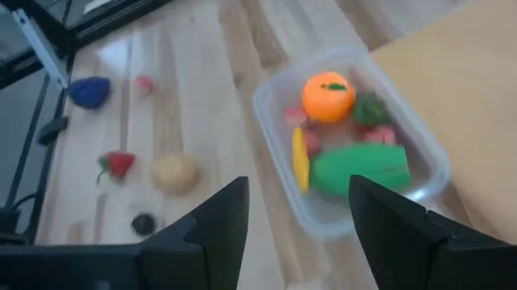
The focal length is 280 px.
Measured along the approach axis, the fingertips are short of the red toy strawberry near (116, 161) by 23cm.
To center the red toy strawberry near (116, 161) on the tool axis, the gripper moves 22cm left and 10cm down.
